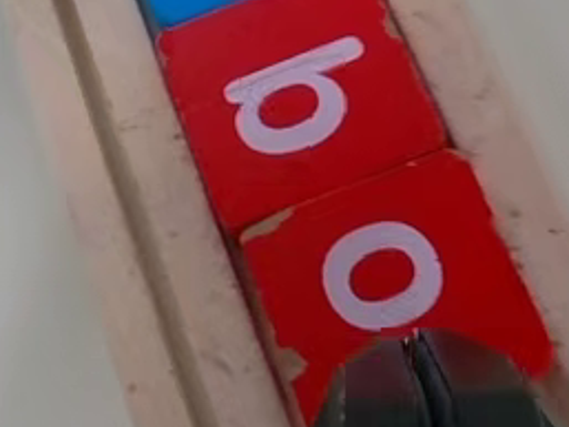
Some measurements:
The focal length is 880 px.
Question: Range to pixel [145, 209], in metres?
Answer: 0.127

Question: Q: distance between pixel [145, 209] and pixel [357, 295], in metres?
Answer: 0.035

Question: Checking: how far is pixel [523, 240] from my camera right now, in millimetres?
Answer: 117

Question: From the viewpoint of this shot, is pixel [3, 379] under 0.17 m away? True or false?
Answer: True

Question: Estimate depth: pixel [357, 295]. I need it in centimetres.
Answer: 10.9

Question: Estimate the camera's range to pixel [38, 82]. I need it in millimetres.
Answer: 136

